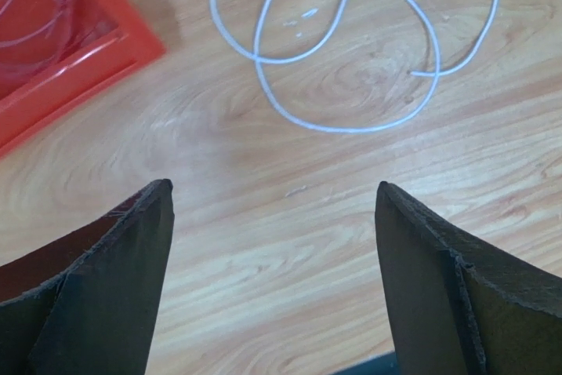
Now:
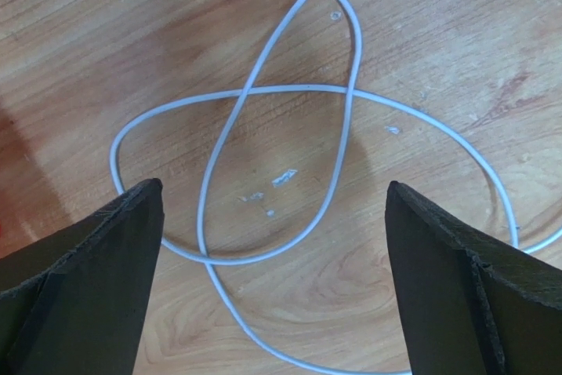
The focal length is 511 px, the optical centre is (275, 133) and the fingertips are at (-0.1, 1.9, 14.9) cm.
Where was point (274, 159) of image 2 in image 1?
[305, 1]
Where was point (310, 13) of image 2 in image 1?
out of view
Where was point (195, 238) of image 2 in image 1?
[253, 46]
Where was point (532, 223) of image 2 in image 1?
[449, 60]
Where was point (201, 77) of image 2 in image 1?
out of view
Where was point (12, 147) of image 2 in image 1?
out of view
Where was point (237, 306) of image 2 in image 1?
[272, 92]
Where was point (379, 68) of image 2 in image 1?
out of view
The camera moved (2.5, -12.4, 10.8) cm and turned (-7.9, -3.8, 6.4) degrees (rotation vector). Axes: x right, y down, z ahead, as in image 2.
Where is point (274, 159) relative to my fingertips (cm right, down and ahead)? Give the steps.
Same point in image 1: (305, 1)
Lens distortion: small
With the camera's turn undone = (305, 1) rotated by (7.9, 3.8, -6.4) degrees = (322, -83)
Parallax in y = -83 − 159 = -242 px
Pixels from centre = -83 − 133 = -216 px
Depth = (focal length × move down − pixels from centre × move ahead) ÷ parallax = (511 × (-12.4) − (-216) × 10.8) ÷ (-242) = (-6336.4 − (-2332.8)) ÷ (-242) = -4003.6 ÷ (-242) = 16.5 cm
Right of the camera = (x − centre x) × depth ÷ focal length = (274 − 275) × 16.5 ÷ 511 = 0.0 cm
Down from the camera = (y − centre y) × depth ÷ focal length = (159 − 133) × 16.5 ÷ 511 = 0.8 cm
Offset = (right, down, depth) − fingertips = (0.0, 0.8, 16.5) − (-0.1, 1.9, 14.9) = (0.1, -1.1, 1.6) cm
Between the fingers? no
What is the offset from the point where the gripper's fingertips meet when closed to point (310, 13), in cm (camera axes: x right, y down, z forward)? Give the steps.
Same point in image 1: out of view, so can't triangulate
Depth ≈ 15.4 cm
Right of the camera = (x − centre x) × depth ÷ focal length = (310 − 275) × 15.4 ÷ 511 = 1.1 cm
Down from the camera = (y − centre y) × depth ÷ focal length = (13 − 133) × 15.4 ÷ 511 = -3.6 cm
Offset = (right, down, depth) − fingertips = (1.1, -3.6, 15.4) − (-0.1, 1.9, 14.9) = (1.2, -5.5, 0.5) cm
Between the fingers? no
